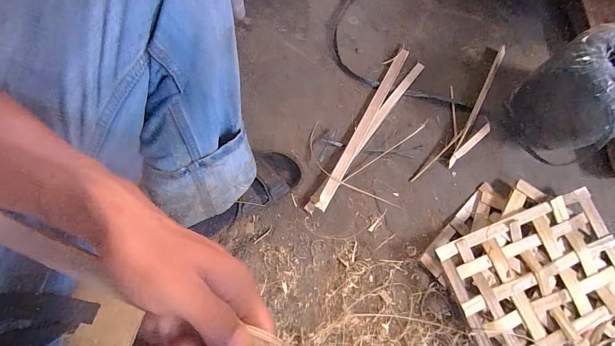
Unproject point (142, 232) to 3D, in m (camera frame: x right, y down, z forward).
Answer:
(-0.096, 0.034, 0.175)

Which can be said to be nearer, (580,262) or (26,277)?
(26,277)

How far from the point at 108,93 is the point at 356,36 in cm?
59.0

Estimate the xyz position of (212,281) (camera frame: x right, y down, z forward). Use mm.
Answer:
(-56, 64, 177)

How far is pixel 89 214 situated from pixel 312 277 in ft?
1.505

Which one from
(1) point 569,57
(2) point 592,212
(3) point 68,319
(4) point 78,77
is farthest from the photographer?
(2) point 592,212

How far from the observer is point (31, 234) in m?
0.220

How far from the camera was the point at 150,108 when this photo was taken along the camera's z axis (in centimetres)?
31.5

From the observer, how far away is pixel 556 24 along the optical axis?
678mm

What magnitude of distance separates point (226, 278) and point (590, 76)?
641 mm

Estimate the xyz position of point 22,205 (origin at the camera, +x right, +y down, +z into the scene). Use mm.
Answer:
(-199, 23, 211)

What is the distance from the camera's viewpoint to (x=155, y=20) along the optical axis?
0.251m

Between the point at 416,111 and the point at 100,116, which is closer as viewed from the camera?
the point at 100,116

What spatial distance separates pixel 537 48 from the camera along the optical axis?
691 mm

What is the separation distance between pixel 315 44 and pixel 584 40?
0.501 metres

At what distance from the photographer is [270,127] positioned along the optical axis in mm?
642

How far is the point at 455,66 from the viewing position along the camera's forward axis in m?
0.698

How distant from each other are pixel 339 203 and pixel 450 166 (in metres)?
0.249

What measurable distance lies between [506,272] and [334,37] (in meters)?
0.607

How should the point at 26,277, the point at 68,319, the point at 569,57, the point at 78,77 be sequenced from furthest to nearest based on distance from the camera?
the point at 569,57 → the point at 68,319 → the point at 26,277 → the point at 78,77

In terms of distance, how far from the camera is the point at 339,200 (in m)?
0.610

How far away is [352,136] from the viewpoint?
0.636m
